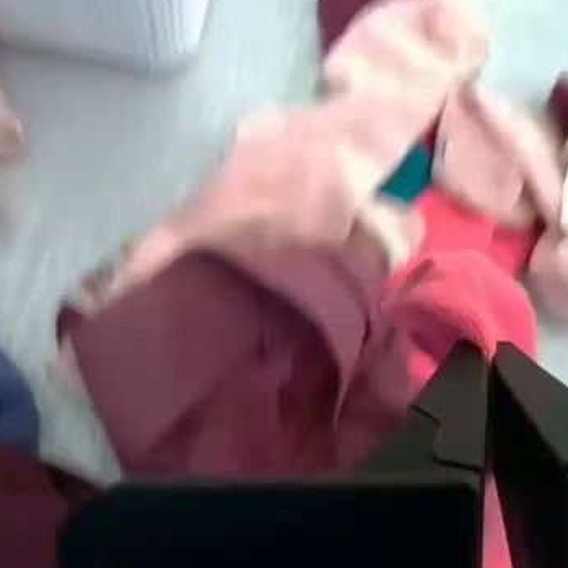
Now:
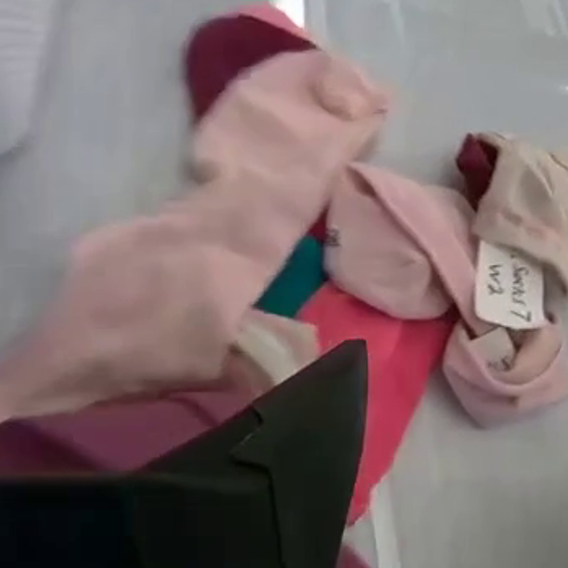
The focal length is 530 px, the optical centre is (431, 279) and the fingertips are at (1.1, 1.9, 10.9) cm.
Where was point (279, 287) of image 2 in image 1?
[394, 181]
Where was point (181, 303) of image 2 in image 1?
[317, 183]
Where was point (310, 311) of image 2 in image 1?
[418, 206]
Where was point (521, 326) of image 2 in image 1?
out of view
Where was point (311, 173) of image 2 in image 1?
[422, 96]
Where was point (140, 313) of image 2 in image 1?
[286, 187]
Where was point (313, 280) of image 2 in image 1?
[422, 181]
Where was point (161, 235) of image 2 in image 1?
[303, 130]
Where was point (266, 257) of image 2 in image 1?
[384, 157]
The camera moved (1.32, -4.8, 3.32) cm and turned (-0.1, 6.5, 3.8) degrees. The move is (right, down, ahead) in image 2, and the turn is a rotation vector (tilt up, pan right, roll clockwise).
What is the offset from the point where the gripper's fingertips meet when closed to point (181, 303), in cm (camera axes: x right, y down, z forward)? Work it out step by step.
Same point in image 1: (317, 183)
Lens distortion: small
Without the rotation = (317, 183) rotated by (0.1, -6.5, -3.8) degrees = (246, 189)
Parallax in y = 189 - 303 = -114 px
Pixels from centre = 189 - 279 = -90 px
Depth = (focal length * move down - pixels from centre * move ahead) / parallax = (530 * (-4.8) - (-90) * 3.32) / (-114) = (-2544 - (-298.8)) / (-114) = -2245.2 / (-114) = 19.7 cm
Right of the camera = (x - centre x) * depth / focal length = (181 - 431) * 19.7 / 530 = -9.3 cm
Down from the camera = (y - centre y) * depth / focal length = (303 - 279) * 19.7 / 530 = 0.9 cm
Offset = (right, down, depth) - fingertips = (-9.3, 0.9, 19.7) - (1.1, 1.9, 10.9) = (-10.4, -1.0, 8.8) cm
Would the fingertips close on that exact spot? no
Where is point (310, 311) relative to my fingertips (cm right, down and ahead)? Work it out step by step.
Same point in image 1: (418, 206)
Lens distortion: small
Without the rotation = (418, 206) rotated by (0.1, -6.5, -3.8) degrees = (353, 207)
Parallax in y = 207 - 311 = -104 px
Pixels from centre = 207 - 279 = -72 px
Depth = (focal length * move down - pixels from centre * move ahead) / parallax = (530 * (-4.8) - (-72) * 3.32) / (-104) = (-2544 - (-239.04)) / (-104) = -2304.96 / (-104) = 22.2 cm
Right of the camera = (x - centre x) * depth / focal length = (310 - 431) * 22.2 / 530 = -5.1 cm
Down from the camera = (y - centre y) * depth / focal length = (311 - 279) * 22.2 / 530 = 1.3 cm
Offset = (right, down, depth) - fingertips = (-5.1, 1.3, 22.2) - (1.1, 1.9, 10.9) = (-6.2, -0.6, 11.3) cm
Would the fingertips close on that exact spot? no
